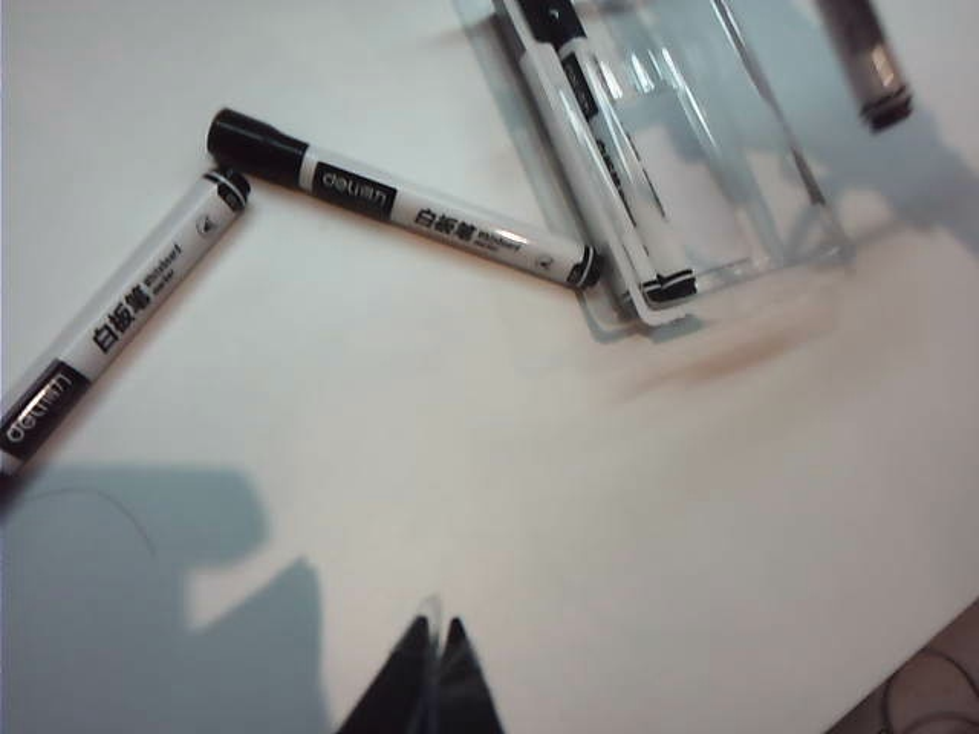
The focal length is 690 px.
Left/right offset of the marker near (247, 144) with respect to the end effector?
79 mm left, roughly.
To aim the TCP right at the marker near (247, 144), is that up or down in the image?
Move up in the image.
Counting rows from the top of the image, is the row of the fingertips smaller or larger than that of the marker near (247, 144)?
The row number is larger for the fingertips.
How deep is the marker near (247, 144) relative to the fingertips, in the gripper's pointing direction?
That'd be 177 mm.
